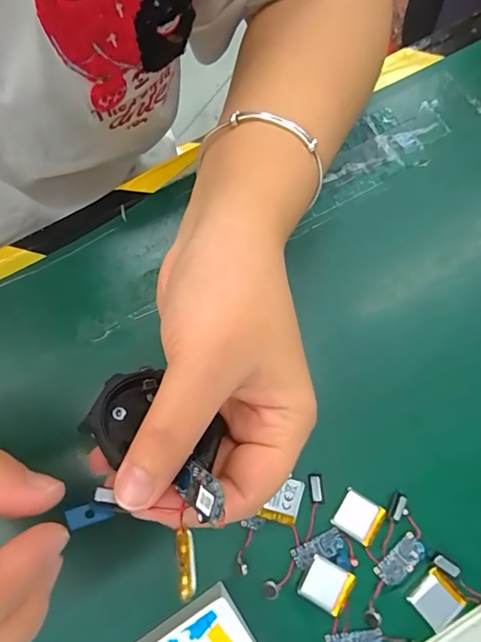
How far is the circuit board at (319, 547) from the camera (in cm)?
22.7
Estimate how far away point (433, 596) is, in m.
0.218
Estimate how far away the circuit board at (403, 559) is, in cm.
22.6
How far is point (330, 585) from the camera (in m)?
0.219
